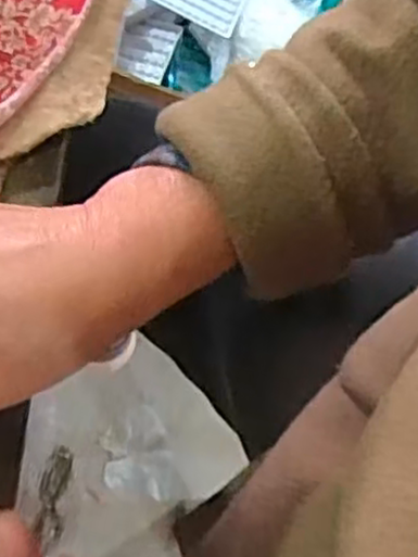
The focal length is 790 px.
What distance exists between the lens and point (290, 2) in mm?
916

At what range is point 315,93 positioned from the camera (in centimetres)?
29.2

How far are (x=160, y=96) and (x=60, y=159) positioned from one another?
49.9 cm

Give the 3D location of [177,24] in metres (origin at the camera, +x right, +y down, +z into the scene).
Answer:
(-0.034, -0.299, 0.905)

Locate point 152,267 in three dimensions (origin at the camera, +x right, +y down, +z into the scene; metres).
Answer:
(-0.020, -0.004, 0.286)

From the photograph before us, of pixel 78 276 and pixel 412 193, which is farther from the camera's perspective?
pixel 412 193

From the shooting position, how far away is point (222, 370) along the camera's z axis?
1.663ft

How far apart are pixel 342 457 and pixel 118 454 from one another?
2.144 ft

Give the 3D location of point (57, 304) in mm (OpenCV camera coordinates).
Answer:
(-53, 9, 276)

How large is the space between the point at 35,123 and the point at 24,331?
12.4 centimetres

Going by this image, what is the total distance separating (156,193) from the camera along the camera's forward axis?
293 millimetres

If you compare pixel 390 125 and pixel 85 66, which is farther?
pixel 85 66

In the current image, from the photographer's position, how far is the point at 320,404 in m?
0.423

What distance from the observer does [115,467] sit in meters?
1.009

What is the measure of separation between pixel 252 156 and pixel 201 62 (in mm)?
681

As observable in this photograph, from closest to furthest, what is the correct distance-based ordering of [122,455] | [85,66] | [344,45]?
[344,45], [85,66], [122,455]

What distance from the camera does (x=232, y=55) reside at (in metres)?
0.902

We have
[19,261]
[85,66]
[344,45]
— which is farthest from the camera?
[85,66]

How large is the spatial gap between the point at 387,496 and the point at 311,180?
0.103m

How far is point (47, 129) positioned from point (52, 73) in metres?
0.033

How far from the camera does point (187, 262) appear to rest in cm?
29.0

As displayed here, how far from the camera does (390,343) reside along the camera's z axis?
16.63 inches

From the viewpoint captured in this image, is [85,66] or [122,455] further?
[122,455]
